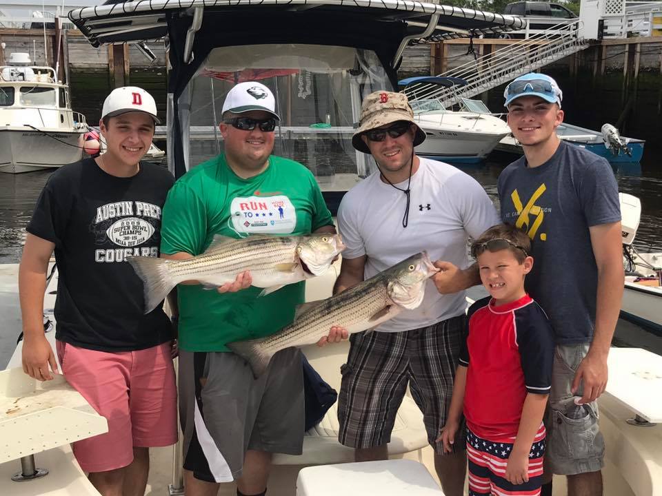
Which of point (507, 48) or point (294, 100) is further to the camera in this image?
point (507, 48)

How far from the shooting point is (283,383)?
3082mm

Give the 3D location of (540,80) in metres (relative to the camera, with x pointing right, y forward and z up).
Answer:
(0.84, 2.75, 0.67)

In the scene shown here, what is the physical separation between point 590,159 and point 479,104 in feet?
72.8

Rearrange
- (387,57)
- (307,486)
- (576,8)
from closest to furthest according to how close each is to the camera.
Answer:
1. (307,486)
2. (387,57)
3. (576,8)

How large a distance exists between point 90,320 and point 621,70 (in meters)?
28.4

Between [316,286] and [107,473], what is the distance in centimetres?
160

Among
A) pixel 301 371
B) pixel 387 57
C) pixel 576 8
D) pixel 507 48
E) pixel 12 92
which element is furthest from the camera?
pixel 576 8

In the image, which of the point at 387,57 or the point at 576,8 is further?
the point at 576,8

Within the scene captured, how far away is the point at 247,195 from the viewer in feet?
9.34

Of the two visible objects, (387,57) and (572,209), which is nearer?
(572,209)

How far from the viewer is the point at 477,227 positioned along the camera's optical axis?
294 centimetres

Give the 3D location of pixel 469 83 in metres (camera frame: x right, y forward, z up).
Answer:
(5.15, 25.58, 6.13)

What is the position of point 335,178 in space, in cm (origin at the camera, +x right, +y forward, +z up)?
(3, 478, 49)

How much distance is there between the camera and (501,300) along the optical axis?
2.73 metres

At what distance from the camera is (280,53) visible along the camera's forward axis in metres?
4.33

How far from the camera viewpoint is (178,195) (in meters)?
2.82

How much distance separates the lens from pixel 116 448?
293 centimetres

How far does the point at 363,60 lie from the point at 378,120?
5.53ft

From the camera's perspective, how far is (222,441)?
2.92 meters

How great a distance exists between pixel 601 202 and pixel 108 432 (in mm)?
2187

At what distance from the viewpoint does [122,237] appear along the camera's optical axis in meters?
2.87

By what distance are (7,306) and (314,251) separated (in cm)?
469
